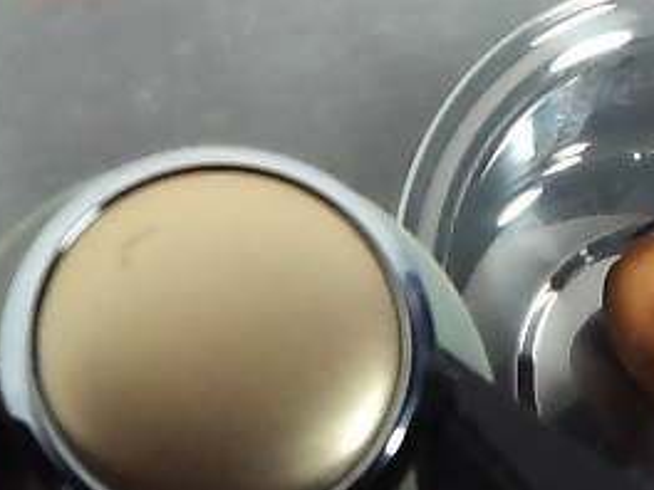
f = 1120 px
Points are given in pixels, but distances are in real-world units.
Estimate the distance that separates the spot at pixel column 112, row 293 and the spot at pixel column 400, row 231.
2.9 centimeters

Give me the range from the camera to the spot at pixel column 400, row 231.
11.3 centimeters

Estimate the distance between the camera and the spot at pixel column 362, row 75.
49.0 centimeters

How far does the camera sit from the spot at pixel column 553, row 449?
10.5 centimeters

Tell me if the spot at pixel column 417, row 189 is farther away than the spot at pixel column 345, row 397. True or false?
true

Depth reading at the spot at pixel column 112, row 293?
10.5 centimeters

